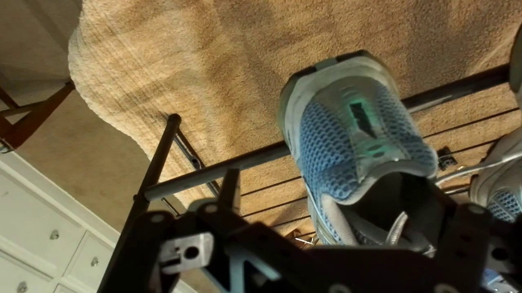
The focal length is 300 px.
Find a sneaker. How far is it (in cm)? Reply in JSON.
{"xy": [352, 135], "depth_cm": 15.2}
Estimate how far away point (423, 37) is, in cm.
34.9
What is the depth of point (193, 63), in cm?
35.3
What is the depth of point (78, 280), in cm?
146.5
